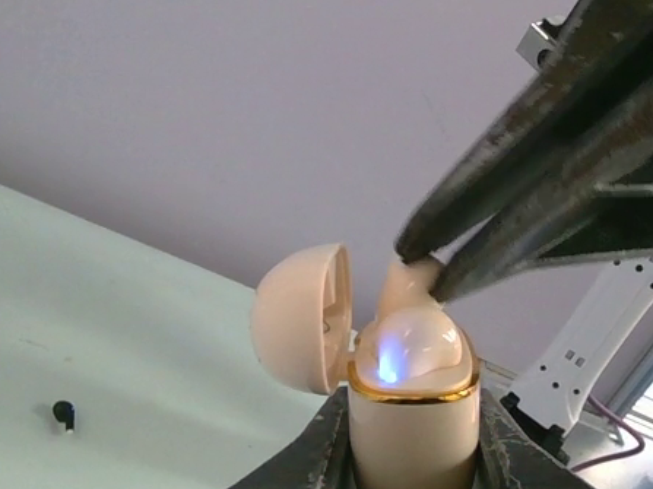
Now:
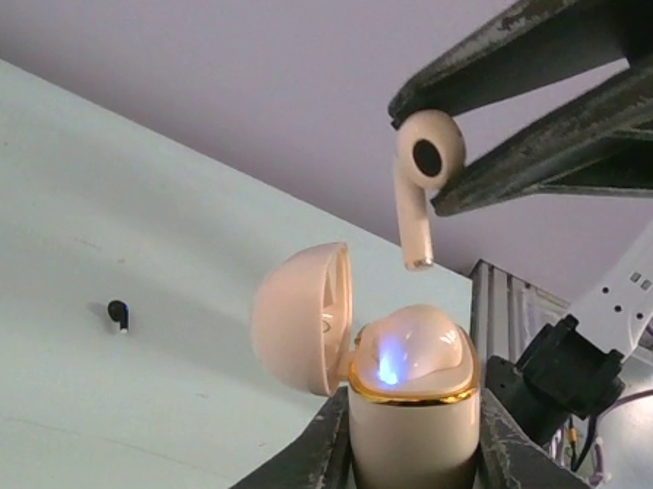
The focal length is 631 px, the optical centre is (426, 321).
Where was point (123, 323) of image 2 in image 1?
[69, 423]
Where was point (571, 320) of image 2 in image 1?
[513, 397]
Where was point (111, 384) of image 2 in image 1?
[56, 488]
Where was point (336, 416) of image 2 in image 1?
on the gripper
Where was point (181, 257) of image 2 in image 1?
[130, 352]
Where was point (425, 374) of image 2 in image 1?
moved
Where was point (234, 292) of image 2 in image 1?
[184, 384]
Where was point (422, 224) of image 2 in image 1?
moved
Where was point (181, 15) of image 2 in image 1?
[130, 116]
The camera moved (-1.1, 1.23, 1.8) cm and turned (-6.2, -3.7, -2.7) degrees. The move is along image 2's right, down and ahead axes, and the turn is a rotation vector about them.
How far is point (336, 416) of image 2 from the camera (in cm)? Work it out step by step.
In image 1: it moves with the camera, so can't triangulate
Depth by eye: about 12.3 cm
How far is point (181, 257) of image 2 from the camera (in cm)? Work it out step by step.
In image 1: (130, 352)
Lens distortion: small
With the camera's turn undone = (130, 352) rotated by (6.2, 3.7, 2.7) degrees = (178, 271)
Parallax in y = 271 - 257 = 14 px
Pixels from centre = 271 - 321 = -50 px
Depth = (focal length * move down - pixels from centre * move ahead) / parallax = (631 * 1.23 - (-50) * 1.8) / 14 = (776.13 - (-90)) / 14 = 866.13 / 14 = 61.9 cm
